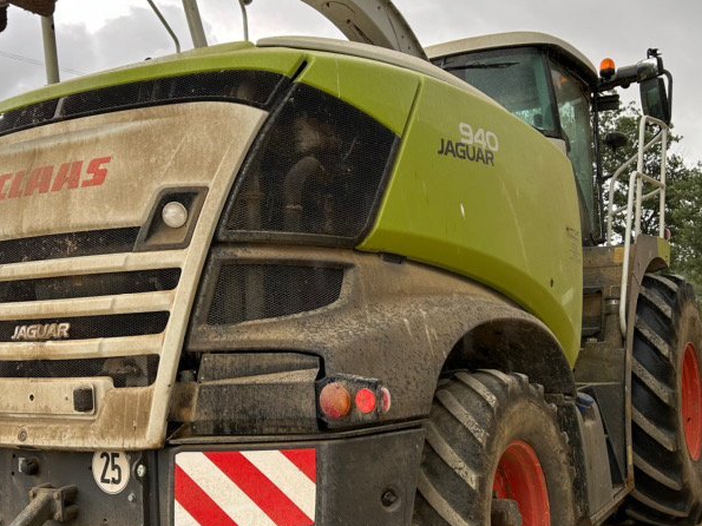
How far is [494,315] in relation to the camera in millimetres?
3059

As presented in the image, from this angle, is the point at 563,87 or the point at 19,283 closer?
the point at 19,283

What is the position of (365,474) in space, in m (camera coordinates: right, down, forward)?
(0.04, 0.58, 2.42)

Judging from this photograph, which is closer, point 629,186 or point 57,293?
point 57,293

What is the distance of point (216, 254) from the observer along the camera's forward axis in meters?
2.50

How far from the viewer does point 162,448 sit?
7.97 ft

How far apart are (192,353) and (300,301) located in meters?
0.34

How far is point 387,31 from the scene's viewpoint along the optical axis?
437cm

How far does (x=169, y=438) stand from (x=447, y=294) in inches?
41.0

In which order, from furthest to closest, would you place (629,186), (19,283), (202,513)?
(629,186) → (19,283) → (202,513)

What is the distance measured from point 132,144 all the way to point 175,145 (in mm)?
152

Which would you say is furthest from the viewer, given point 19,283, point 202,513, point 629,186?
point 629,186

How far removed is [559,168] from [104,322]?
227 centimetres

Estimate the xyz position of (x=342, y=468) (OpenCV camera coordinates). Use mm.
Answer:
(-22, 550, 2365)

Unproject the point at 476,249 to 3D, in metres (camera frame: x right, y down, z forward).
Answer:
(0.43, -0.05, 3.11)

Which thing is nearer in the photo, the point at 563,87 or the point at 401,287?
the point at 401,287

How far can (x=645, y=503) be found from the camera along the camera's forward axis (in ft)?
15.8

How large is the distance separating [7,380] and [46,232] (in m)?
0.48

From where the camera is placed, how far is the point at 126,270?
2557 millimetres

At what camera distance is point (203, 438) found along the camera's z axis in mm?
2417

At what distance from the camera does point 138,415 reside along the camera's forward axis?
7.99ft

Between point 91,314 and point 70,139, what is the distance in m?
0.59

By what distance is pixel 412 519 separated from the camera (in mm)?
2616
